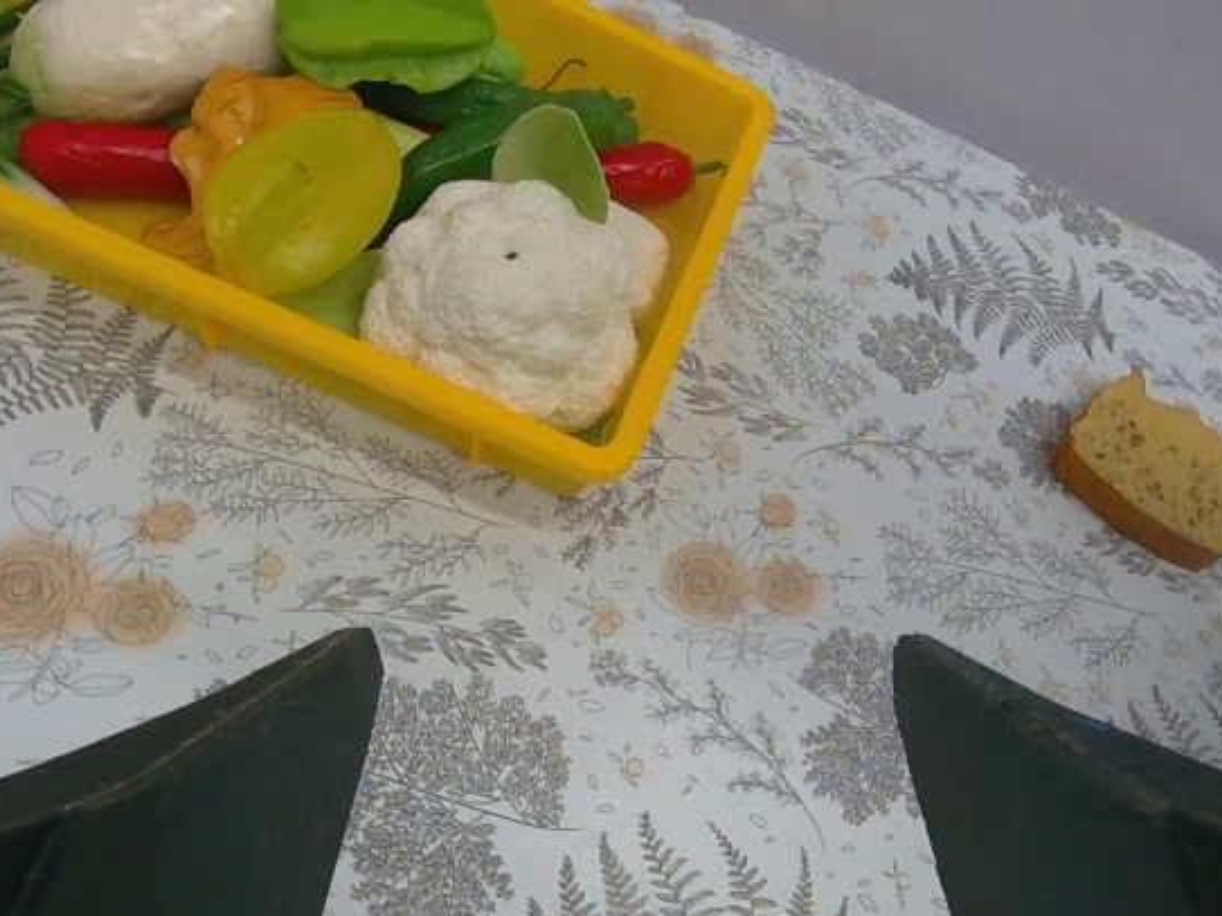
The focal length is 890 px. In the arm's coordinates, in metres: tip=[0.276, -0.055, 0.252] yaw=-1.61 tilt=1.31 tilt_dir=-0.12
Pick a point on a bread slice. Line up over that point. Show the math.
Bread slice: pixel (1137, 460)
Spot straight below the gripper: (468, 816)
Gap right in the picture ≈ 0.343 m
Gap up in the picture ≈ 0.197 m
Picture right, in the arm's axes = (cos(yaw), sin(yaw)) = (cos(-1.61), sin(-1.61)) = (-0.039, -0.999)
Picture up, in the arm's axes = (-sin(yaw), cos(yaw)) = (0.999, -0.039)
Move = gap right × picture right + gap up × picture up = 0.343 × (-0.039, -0.999) + 0.197 × (0.999, -0.039) = (0.183, -0.350) m
New position = tip + move = (0.276, -0.055) + (0.183, -0.350) = (0.459, -0.405) m
Length of the move = √(0.183² + (-0.350)²) = 0.395 m
Lined up already (within 0.02 m)? 0.395 ≥ 0.02, so no
